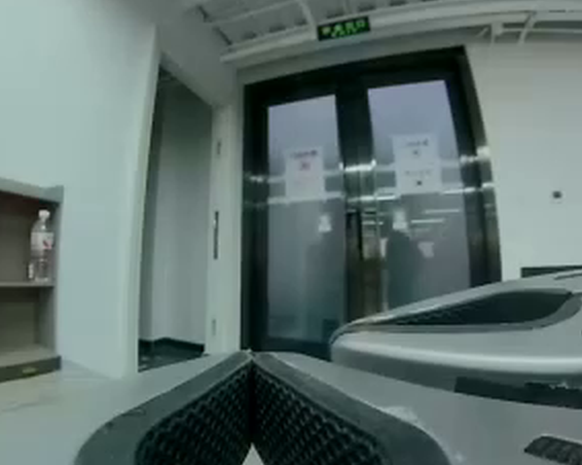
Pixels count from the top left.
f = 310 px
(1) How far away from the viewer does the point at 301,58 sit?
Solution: It's about 2406 millimeters away.
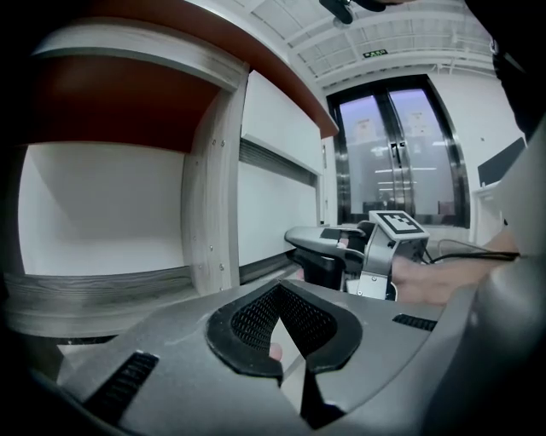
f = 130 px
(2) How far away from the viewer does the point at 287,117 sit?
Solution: It's about 172 millimeters away.
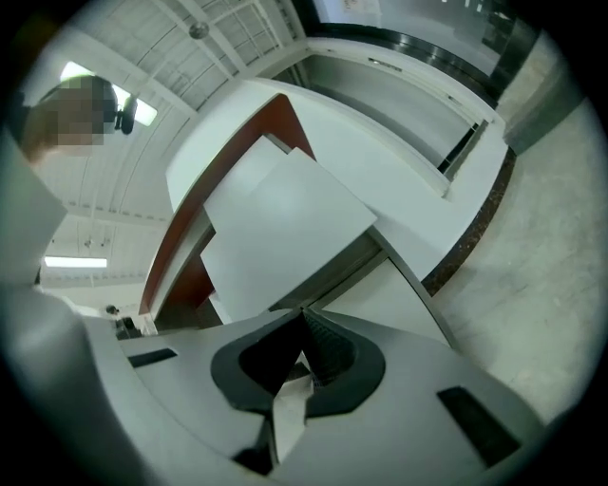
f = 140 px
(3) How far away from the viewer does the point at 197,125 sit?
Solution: It's about 1125 millimeters away.
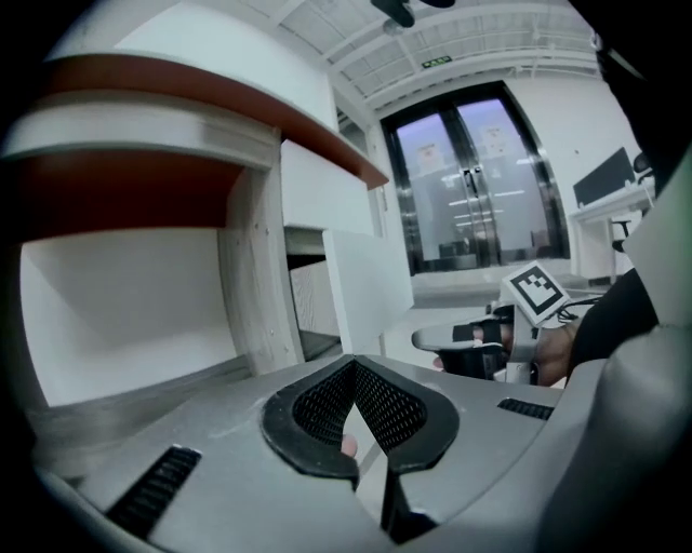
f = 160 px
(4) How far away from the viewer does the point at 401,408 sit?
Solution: It's about 60 millimeters away.
